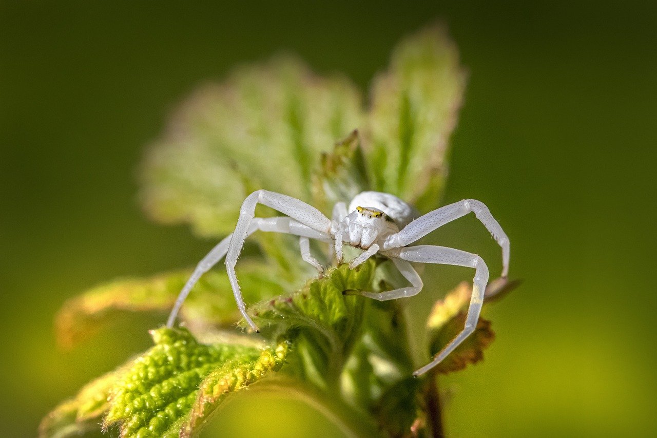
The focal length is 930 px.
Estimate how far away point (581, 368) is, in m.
0.08
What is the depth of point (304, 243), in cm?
5.5
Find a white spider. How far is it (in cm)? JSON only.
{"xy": [364, 234], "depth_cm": 5.4}
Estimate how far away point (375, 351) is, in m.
0.05
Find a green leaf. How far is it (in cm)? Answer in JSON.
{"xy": [162, 301], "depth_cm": 5.7}
